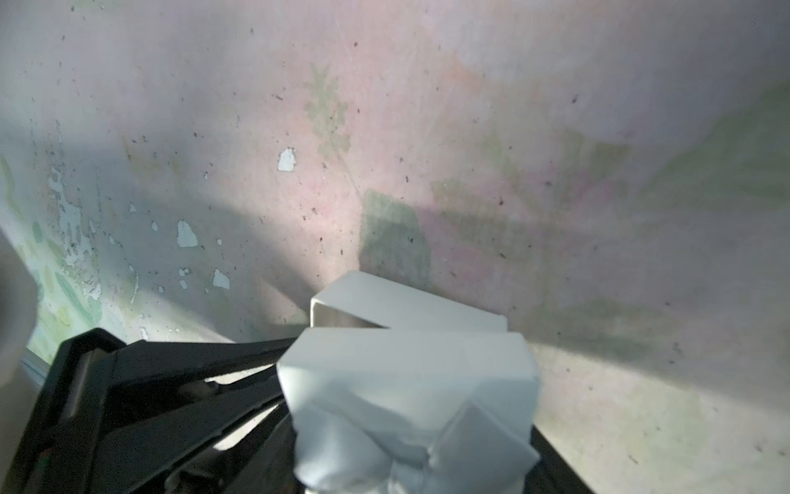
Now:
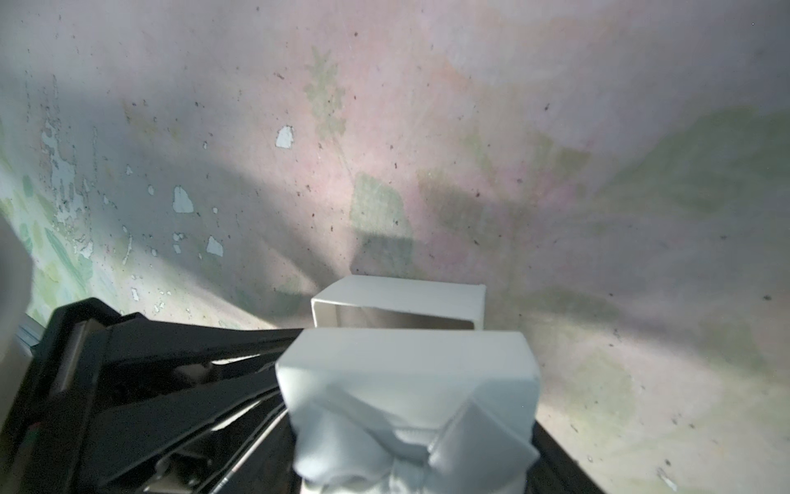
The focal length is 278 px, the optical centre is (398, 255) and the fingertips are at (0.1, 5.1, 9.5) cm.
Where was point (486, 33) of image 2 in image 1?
[499, 26]
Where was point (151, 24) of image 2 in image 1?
[146, 59]
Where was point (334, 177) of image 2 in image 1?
[341, 197]
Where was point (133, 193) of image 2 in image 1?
[138, 231]
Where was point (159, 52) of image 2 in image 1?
[156, 86]
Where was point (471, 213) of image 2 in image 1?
[495, 223]
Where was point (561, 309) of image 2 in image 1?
[607, 324]
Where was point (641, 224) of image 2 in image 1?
[700, 221]
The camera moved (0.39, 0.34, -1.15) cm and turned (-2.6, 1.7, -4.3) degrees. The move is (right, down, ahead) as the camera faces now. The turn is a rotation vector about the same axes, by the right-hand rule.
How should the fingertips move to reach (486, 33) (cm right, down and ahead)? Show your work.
Match in image 1: (499, 26)
Lens distortion: small
Corrected for the turn = (499, 26) rotated by (2.6, -1.7, 4.3) degrees = (511, 15)
Disparity in x = 511 - 486 = 25 px
Pixels from centre = 511 - 398 = 113 px
Depth = (focal length * move right - pixels from centre * move ahead) / disparity = (278 * 0.39 - 113 * (-1.15)) / 25 = (108.42 - (-129.95)) / 25 = 238.37 / 25 = 9.5 cm
Right of the camera: about 3.0 cm
Down from the camera: about -7.1 cm
From the fingertips = (right, down, depth) - fingertips = (3.0, -7.1, 9.5) - (0.1, 5.1, 9.5) = (2.9, -12.2, 0.0) cm
If I closed now, would that point be between the fingertips? no
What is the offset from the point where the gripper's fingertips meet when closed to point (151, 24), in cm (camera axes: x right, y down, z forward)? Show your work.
Match in image 1: (146, 59)
Lens distortion: small
Corrected for the turn = (146, 59) rotated by (2.6, -1.7, 4.3) degrees = (138, 13)
Disparity in x = 138 - 151 = -13 px
Pixels from centre = 138 - 398 = -260 px
Depth = (focal length * move right - pixels from centre * move ahead) / disparity = (278 * 0.39 - (-260) * (-1.15)) / (-13) = (108.42 - 299) / (-13) = -190.58 / (-13) = 14.7 cm
Right of the camera: about -13.1 cm
Down from the camera: about -11.4 cm
From the fingertips = (right, down, depth) - fingertips = (-13.1, -11.4, 14.7) - (0.1, 5.1, 9.5) = (-13.2, -16.5, 5.2) cm
If I closed now, would that point be between the fingertips? no
